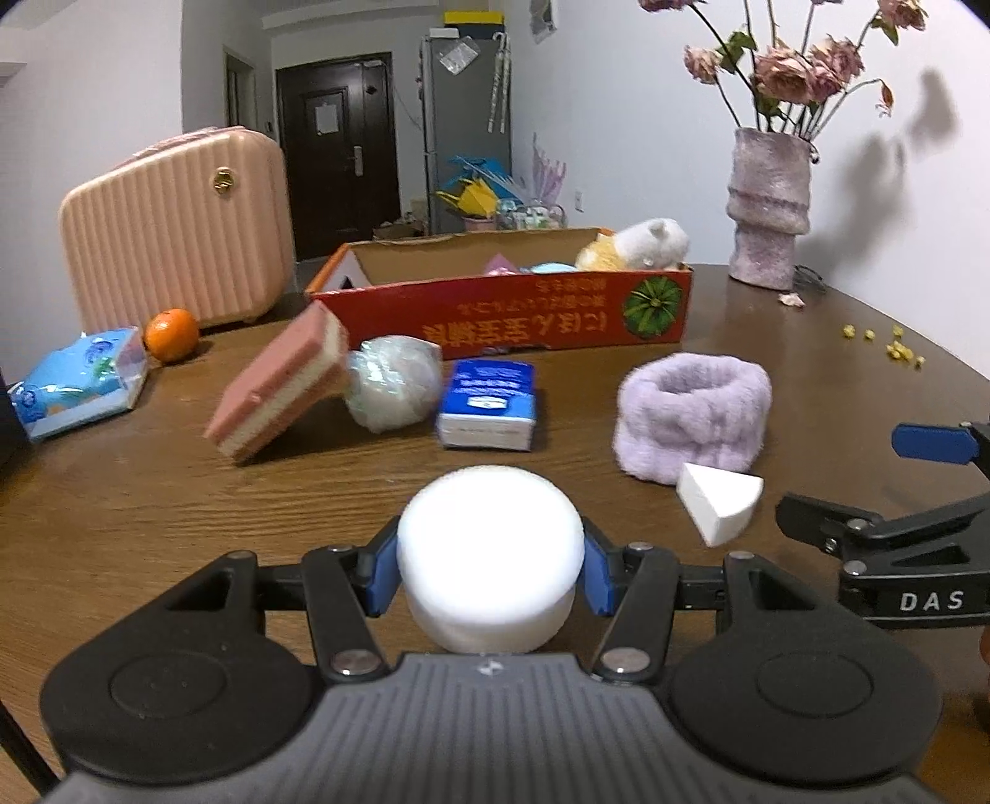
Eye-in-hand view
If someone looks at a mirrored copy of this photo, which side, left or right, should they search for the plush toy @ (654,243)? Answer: left
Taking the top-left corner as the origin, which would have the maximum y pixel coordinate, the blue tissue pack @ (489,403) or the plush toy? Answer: the blue tissue pack
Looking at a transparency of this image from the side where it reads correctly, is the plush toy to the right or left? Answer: right
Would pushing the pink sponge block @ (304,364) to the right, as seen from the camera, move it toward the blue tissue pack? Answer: yes
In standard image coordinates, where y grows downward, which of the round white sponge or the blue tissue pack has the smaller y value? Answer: the blue tissue pack
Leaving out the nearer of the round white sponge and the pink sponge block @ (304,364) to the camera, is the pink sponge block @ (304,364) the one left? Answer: yes
